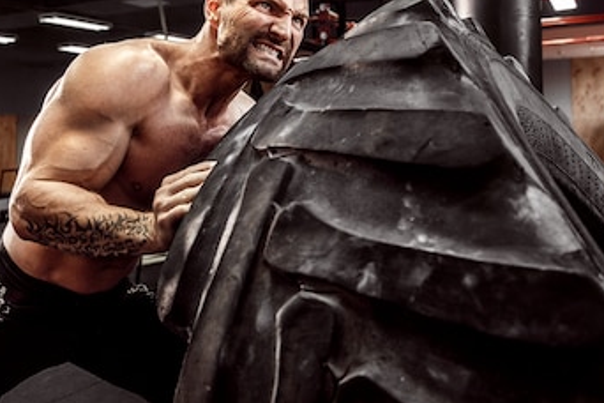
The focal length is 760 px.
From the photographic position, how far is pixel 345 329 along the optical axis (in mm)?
460

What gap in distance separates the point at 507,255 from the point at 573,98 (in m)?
15.0

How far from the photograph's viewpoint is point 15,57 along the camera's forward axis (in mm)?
12375

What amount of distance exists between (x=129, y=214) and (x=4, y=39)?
33.8 ft

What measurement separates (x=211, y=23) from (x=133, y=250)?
0.48 m

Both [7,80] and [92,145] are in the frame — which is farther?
[7,80]

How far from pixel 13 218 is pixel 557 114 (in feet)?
3.06

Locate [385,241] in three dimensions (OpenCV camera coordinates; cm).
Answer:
(5, 2, 46)

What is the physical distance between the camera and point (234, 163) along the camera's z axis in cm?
61

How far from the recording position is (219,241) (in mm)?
564

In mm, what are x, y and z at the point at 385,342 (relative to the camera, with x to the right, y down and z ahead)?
(48, 82, 450)

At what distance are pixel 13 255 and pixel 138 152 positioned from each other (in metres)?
0.36

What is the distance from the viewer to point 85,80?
1.38 meters

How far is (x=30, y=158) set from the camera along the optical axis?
1.38m

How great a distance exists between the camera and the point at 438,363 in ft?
1.43

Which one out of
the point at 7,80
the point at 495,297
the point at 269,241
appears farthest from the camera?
the point at 7,80

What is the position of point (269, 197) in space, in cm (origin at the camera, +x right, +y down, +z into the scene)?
(-2, 0, 51)

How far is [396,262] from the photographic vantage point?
0.45 meters

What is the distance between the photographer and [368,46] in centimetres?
54

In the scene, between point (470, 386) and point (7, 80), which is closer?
point (470, 386)

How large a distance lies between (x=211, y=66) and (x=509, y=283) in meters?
1.09

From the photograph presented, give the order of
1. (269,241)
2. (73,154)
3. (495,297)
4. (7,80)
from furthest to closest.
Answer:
(7,80), (73,154), (269,241), (495,297)

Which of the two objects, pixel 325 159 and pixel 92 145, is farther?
pixel 92 145
